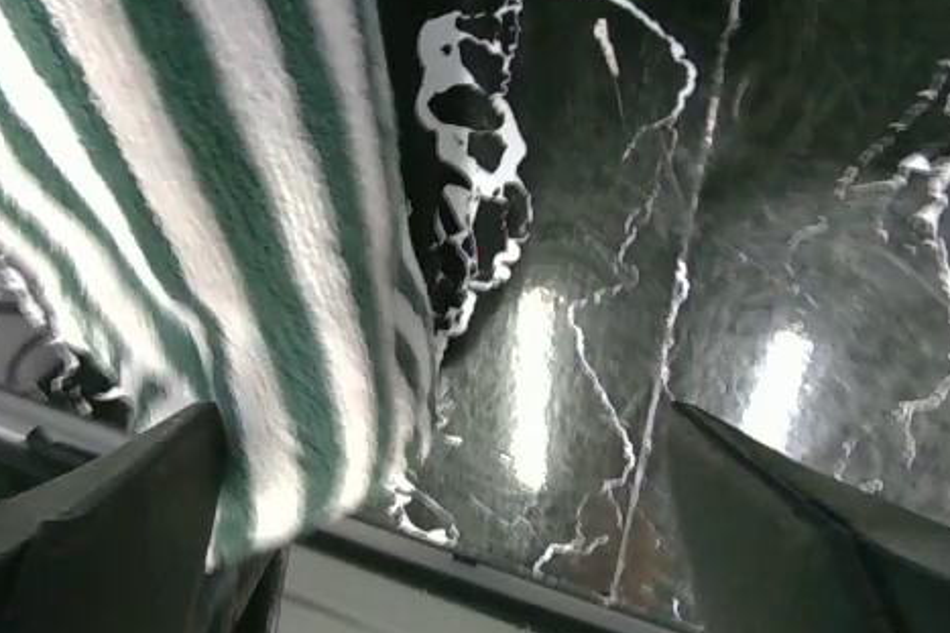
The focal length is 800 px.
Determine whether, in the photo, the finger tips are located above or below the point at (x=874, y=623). In the photo, the finger tips are above the point at (x=874, y=623).
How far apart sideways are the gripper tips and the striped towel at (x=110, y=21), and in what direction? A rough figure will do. From here, 4 centimetres to the left.
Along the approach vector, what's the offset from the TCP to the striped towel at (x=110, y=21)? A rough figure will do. 2 centimetres ahead.
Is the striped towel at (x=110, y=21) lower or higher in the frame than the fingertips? The striped towel at (x=110, y=21) is higher in the frame.
